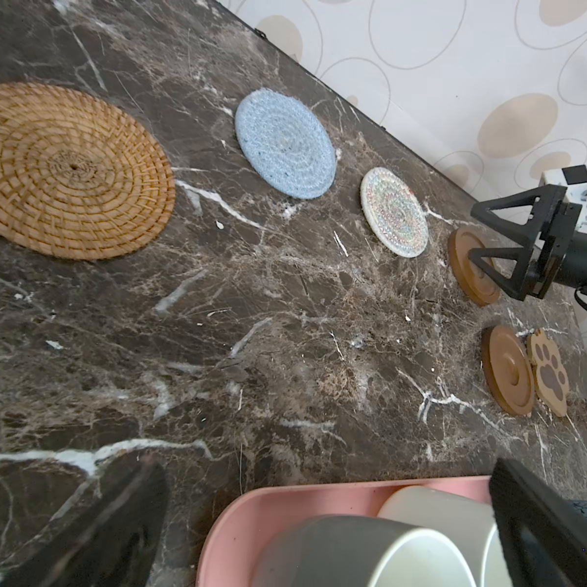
The grey cup at column 336, row 549 is at a depth of 14.6cm.
The left/right displacement of the grey cup at column 336, row 549 relative to the tool tip is 0.4cm right.
